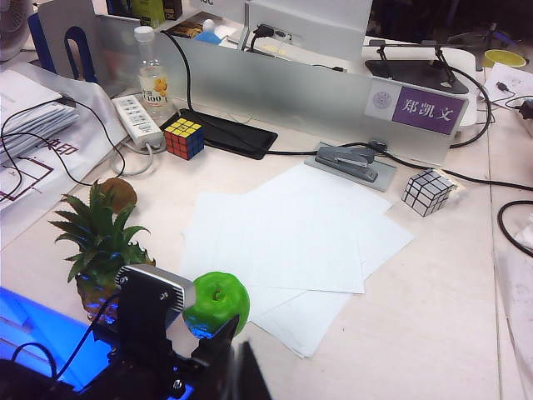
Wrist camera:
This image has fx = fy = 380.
Am I to the right of the pineapple, meaning I should slide left? Write 1 for yes and 0 for no. 1
Am I to the right of the apple, meaning I should slide left? Write 1 for yes and 0 for no. 1
The pineapple: still ahead of the fingertips after they advance 400 mm in the direction they face? Write 1 for yes and 0 for no. 0
